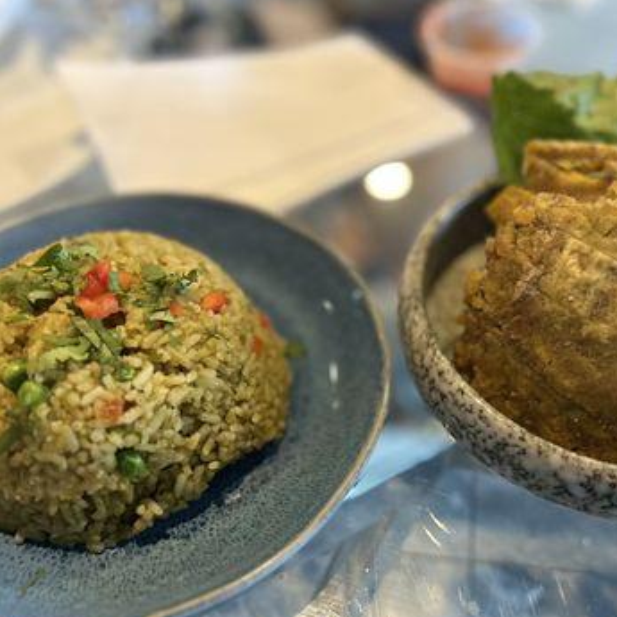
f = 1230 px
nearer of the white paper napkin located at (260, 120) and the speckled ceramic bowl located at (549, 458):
The speckled ceramic bowl.
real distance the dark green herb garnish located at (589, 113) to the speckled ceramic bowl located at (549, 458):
0.150m.
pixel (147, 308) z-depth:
0.437m.
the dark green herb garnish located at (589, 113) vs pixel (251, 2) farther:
Pixel (251, 2).
